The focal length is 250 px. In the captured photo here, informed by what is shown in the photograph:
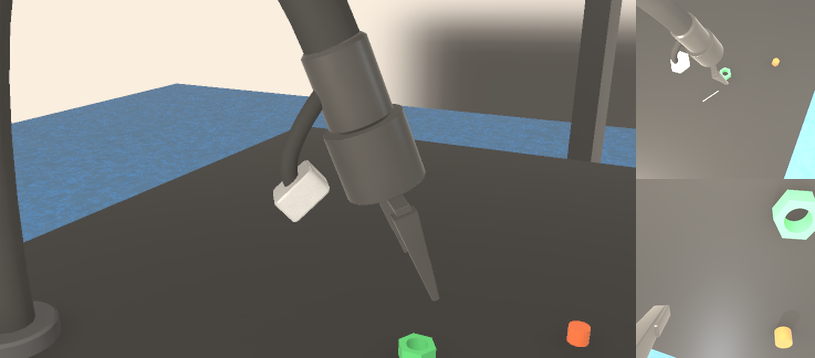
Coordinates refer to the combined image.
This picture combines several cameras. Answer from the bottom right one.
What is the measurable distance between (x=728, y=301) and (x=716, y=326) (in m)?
0.049

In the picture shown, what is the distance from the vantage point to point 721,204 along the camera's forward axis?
0.199 metres

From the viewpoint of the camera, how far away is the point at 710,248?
9.05 inches

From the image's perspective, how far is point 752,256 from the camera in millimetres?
231

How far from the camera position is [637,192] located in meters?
0.200

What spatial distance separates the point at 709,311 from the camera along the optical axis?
0.290 metres

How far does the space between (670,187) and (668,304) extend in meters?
0.138

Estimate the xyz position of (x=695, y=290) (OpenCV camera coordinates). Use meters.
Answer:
(-0.031, 0.023, 0.268)

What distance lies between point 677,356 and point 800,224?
26.2 cm

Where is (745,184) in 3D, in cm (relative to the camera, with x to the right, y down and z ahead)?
(1.5, -6.2, 18.7)

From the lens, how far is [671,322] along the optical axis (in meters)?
0.310

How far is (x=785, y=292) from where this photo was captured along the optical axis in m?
0.260

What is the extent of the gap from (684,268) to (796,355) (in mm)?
202

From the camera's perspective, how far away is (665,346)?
34.7 cm
